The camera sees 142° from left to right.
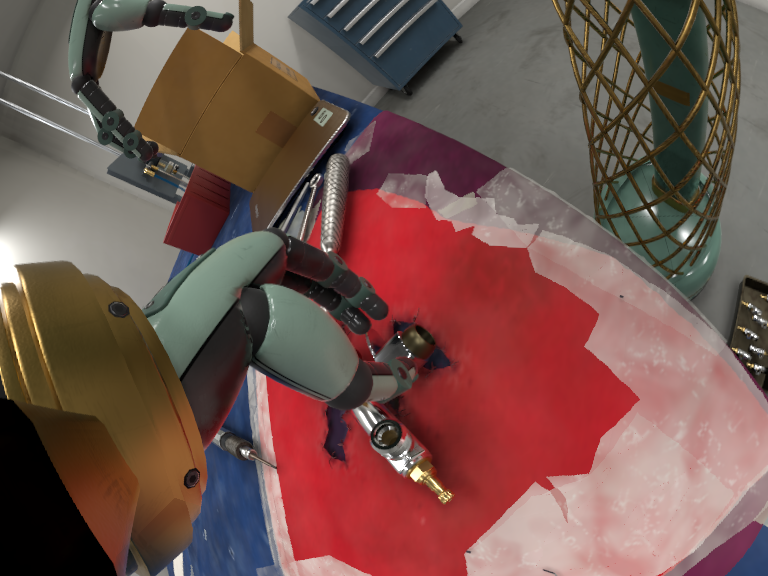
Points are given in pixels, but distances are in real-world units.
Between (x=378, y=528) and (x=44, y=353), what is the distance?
20.0cm

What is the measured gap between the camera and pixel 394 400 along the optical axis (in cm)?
18.5

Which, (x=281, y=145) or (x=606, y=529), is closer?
(x=606, y=529)

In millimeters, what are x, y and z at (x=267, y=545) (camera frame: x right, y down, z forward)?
(-120, 265, 226)

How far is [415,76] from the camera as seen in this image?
74.29 inches

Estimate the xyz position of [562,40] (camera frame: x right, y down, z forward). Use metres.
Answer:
(0.952, -1.320, 1.084)

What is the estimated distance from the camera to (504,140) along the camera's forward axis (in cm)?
119.7

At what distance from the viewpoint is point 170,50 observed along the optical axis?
1.247 meters

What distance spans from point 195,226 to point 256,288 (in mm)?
706

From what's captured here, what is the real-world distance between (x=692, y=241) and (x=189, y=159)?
1.092 metres

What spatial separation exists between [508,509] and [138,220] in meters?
2.357

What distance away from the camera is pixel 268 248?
0.096 meters

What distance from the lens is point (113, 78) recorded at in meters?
1.147

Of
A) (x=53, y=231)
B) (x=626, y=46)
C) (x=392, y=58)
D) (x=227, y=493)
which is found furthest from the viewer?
(x=392, y=58)

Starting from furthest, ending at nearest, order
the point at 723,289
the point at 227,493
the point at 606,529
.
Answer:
1. the point at 723,289
2. the point at 227,493
3. the point at 606,529

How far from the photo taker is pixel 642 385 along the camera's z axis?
0.308 ft

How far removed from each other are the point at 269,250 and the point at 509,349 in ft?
0.389

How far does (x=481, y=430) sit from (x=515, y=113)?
1.482m

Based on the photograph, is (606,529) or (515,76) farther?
(515,76)

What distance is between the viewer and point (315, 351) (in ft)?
0.261

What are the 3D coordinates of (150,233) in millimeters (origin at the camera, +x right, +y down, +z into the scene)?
(-1549, -362, 1632)

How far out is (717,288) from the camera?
50.9cm
